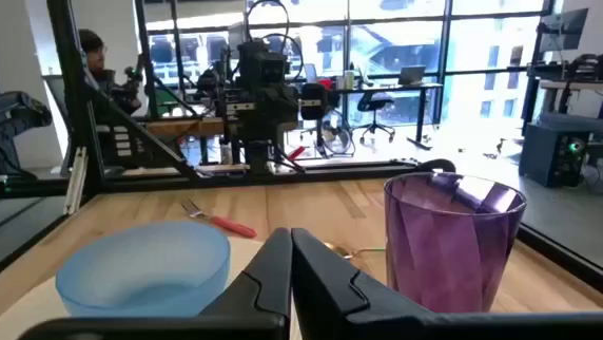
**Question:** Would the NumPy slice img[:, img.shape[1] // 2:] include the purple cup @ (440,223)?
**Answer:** yes

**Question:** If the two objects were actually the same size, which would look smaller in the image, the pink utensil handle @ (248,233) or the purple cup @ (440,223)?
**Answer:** the pink utensil handle

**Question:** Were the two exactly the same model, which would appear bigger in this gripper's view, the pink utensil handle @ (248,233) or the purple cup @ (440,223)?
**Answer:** the purple cup

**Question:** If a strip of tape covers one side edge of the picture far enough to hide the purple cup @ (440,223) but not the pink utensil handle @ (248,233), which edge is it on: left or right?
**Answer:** right

